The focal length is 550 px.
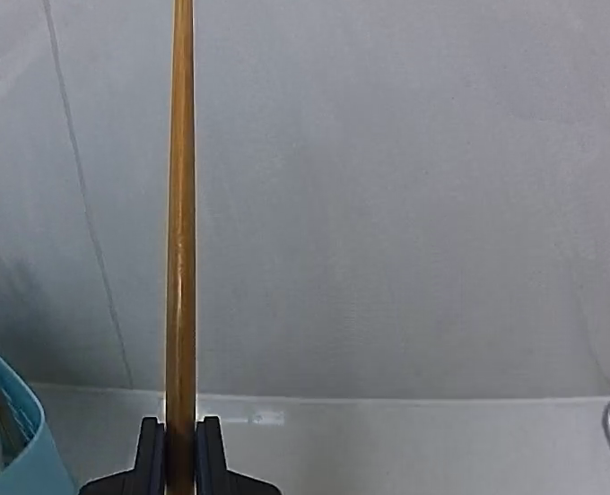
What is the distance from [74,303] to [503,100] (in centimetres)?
29.2

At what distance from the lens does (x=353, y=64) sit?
0.837 feet

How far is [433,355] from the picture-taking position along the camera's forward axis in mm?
386

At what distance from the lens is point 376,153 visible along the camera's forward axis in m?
0.286

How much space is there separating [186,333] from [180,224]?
2.6 cm

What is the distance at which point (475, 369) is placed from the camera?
399 millimetres

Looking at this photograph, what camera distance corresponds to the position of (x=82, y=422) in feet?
1.249

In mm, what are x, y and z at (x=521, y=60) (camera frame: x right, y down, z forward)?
(112, -94, 253)

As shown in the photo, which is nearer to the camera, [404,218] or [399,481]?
[404,218]

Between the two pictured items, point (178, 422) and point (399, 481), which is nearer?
point (178, 422)

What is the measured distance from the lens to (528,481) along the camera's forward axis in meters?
0.370

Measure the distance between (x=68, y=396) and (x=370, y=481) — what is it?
0.243m

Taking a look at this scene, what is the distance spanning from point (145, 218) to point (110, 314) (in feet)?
0.287

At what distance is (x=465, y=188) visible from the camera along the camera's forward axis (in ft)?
0.987

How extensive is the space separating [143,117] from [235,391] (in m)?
0.228

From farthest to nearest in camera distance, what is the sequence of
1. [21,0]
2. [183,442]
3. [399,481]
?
1. [399,481]
2. [21,0]
3. [183,442]

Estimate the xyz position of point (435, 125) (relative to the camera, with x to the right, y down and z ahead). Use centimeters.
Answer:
(6.9, -6.3, 27.7)

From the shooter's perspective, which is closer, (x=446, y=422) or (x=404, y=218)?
(x=404, y=218)

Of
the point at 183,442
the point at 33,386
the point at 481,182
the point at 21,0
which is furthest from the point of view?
the point at 33,386

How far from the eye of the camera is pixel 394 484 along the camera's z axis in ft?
1.197

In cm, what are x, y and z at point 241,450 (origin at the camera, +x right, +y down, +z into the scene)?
(-4.2, 14.5, 37.7)

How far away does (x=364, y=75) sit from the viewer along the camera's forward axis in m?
0.259

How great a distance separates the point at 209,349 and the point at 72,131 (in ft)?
0.596
